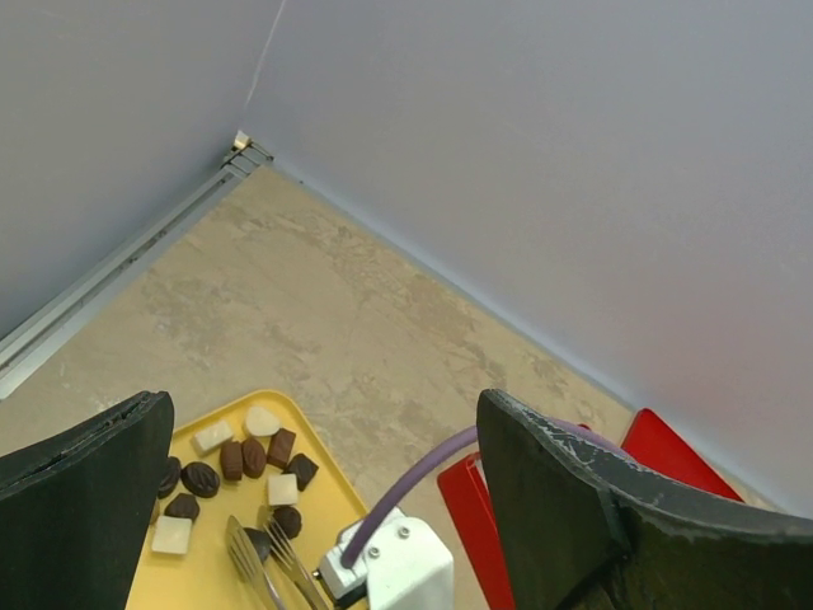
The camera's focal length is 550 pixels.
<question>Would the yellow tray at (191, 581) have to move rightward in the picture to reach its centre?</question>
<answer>yes</answer>
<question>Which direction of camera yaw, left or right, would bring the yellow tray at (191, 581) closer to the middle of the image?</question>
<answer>left</answer>
